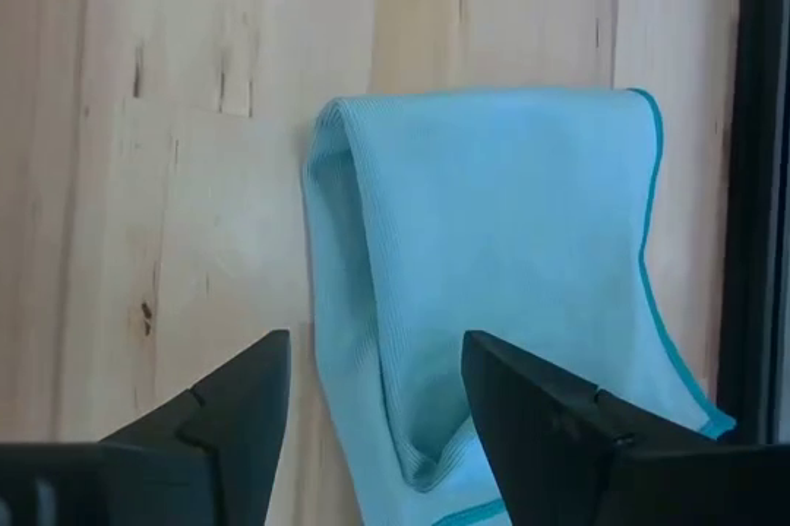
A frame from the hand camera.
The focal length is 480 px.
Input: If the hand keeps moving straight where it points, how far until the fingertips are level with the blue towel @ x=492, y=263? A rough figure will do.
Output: 8 centimetres in the pointing direction.
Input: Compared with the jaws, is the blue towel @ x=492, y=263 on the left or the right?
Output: Right, I think.
